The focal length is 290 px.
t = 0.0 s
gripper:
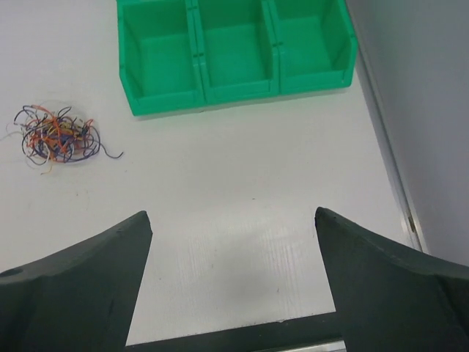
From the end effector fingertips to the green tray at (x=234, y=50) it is 437 mm.
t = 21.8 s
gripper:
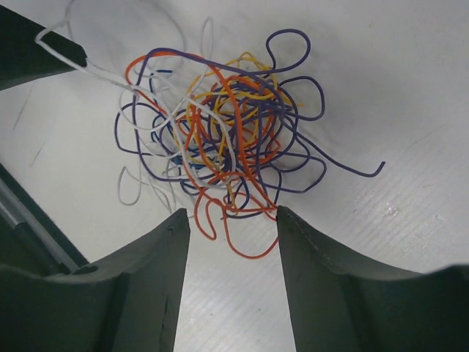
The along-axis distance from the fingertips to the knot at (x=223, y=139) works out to 69 mm.
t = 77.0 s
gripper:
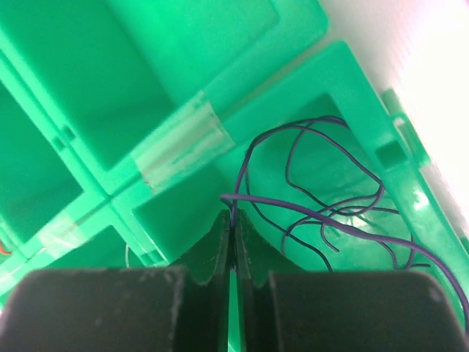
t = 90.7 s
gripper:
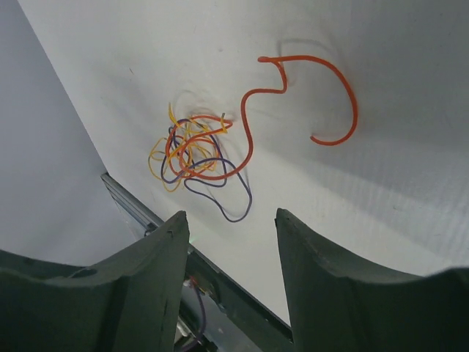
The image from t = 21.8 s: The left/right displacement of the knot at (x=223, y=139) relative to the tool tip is 7 mm to the left.
